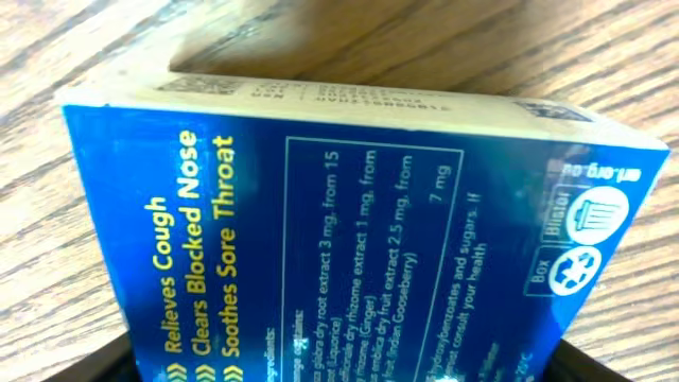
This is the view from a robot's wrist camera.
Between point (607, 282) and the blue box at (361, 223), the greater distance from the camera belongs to point (607, 282).
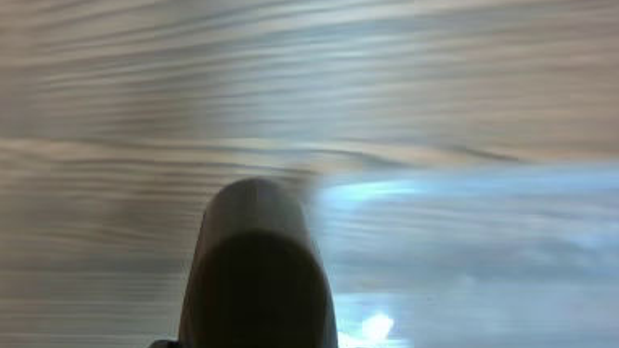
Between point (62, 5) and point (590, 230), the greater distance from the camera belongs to point (590, 230).
